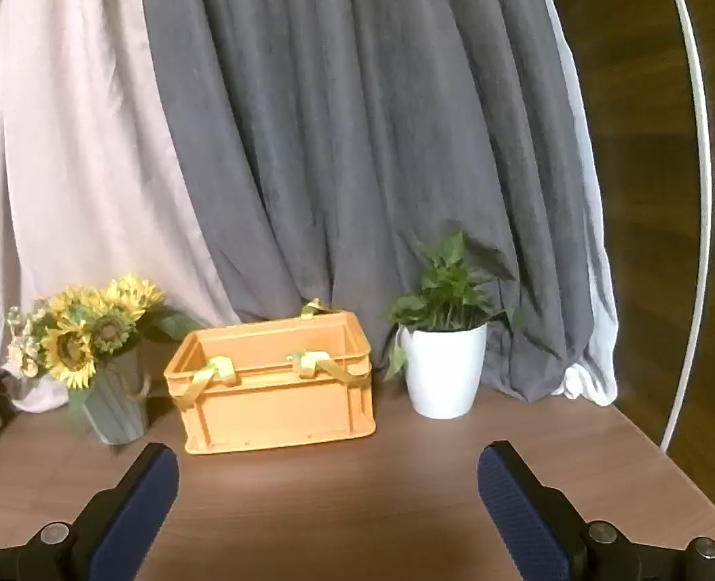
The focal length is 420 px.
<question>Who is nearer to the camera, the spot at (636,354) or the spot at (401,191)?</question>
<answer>The spot at (636,354).</answer>
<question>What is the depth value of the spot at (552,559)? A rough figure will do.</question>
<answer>6 centimeters.</answer>
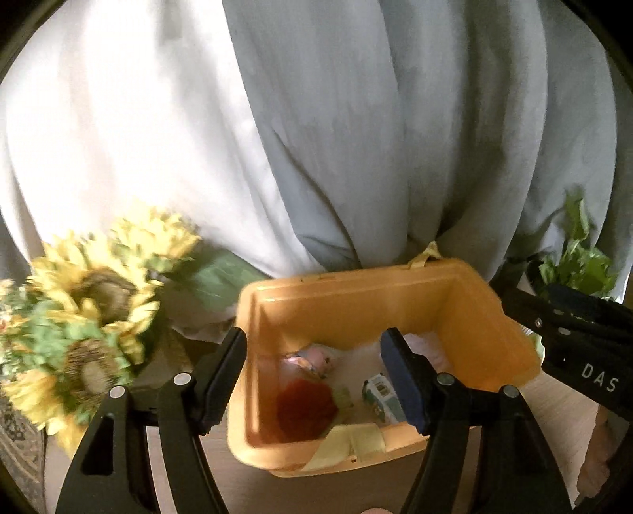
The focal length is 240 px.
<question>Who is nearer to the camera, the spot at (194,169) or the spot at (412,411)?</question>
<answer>The spot at (412,411).</answer>
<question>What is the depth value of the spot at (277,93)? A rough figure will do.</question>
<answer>20 centimeters.</answer>
